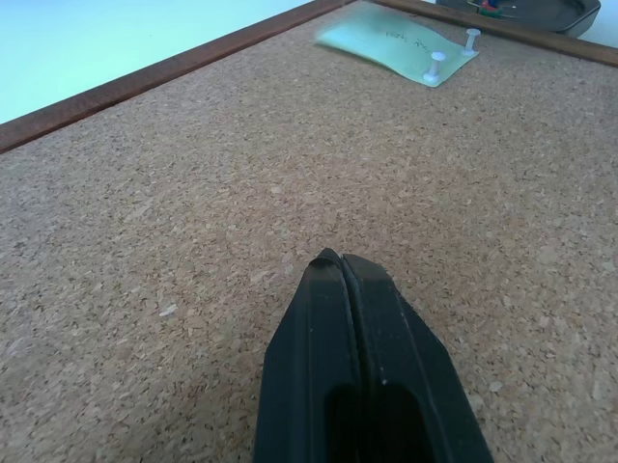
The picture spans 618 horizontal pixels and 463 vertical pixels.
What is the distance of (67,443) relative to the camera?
0.080 meters

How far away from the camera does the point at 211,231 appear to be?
11.9 cm

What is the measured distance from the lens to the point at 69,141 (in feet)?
0.500

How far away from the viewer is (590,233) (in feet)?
0.383

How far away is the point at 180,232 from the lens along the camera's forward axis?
0.390 feet

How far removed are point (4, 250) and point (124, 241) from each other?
37mm

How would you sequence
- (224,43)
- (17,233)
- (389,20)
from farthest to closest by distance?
(389,20) → (224,43) → (17,233)

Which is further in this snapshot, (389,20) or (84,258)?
(389,20)

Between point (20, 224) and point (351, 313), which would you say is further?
point (20, 224)

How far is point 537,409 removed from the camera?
0.274 ft

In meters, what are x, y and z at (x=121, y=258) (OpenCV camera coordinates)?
(-0.056, 0.008, 0.112)

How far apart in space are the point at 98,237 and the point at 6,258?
0.088 feet

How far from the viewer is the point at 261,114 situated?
6.43 inches

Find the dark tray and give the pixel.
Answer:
(521, 11)

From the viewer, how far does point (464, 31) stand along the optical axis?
222mm

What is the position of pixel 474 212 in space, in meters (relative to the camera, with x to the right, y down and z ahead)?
(0.054, -0.007, 0.123)

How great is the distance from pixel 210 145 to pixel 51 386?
0.315 feet

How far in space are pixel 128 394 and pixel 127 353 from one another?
0.010 meters
